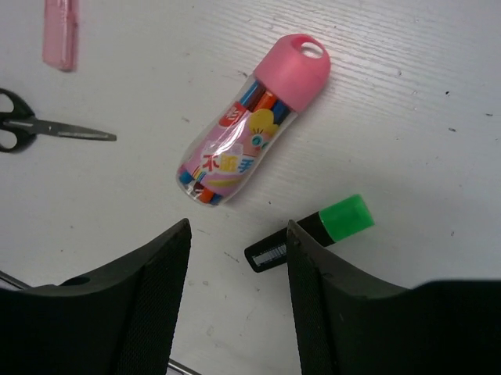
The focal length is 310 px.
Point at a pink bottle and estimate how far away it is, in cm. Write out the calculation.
Location: (218, 163)
Edges: (190, 196), (319, 43)
Size in the image = sqrt((319 - 190)**2 + (196 - 43)**2) = 200 px
Actual size ~ 13.5 cm
Distance = focal length * actual size / size in the image = 310 * 13.5 / 200 = 20.9 cm
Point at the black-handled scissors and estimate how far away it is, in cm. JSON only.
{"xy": [19, 121], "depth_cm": 30.3}
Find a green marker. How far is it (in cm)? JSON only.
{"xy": [334, 223], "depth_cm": 22.8}
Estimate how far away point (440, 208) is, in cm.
21.8
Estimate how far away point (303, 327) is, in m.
0.100
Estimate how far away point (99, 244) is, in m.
0.317
